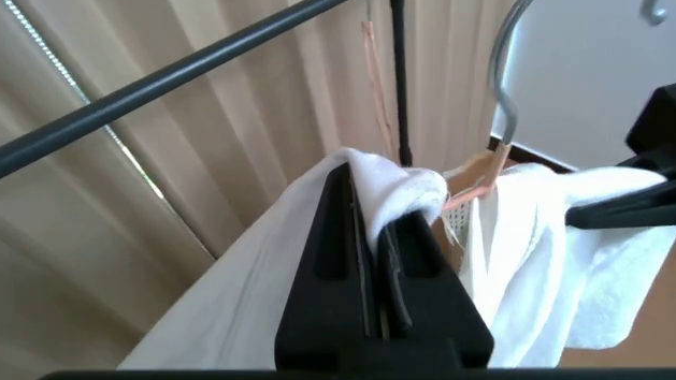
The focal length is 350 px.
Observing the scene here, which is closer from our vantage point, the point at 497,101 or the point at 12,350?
the point at 12,350

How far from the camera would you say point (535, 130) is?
1284mm

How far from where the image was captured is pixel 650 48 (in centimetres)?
93.2

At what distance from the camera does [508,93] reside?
1275mm

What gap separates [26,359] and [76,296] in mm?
135

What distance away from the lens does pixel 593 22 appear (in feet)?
3.15

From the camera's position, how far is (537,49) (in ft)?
3.65

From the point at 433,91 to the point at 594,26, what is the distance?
0.47 m

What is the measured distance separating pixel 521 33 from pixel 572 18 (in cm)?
15.6

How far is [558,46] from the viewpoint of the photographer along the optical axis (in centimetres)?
106.6

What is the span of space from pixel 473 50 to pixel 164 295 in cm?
109.6

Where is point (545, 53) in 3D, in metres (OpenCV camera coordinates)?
(0.660, -0.437, 1.104)

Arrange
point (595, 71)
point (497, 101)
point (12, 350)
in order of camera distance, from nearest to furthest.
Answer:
1. point (12, 350)
2. point (595, 71)
3. point (497, 101)

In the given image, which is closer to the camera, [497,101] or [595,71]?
[595,71]

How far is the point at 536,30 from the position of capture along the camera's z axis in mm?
1085

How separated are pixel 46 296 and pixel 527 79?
143.3 cm

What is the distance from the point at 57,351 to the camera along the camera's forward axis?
0.68 m

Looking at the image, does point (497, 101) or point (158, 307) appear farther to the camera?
point (497, 101)

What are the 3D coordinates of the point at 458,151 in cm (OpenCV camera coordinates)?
(46.7, -14.9, 135.7)

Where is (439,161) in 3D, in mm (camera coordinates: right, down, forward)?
(367, -104, 1272)

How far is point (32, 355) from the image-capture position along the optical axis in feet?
2.12

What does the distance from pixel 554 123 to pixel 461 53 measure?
18.59 inches

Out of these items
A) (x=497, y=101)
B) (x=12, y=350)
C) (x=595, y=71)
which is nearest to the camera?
(x=12, y=350)
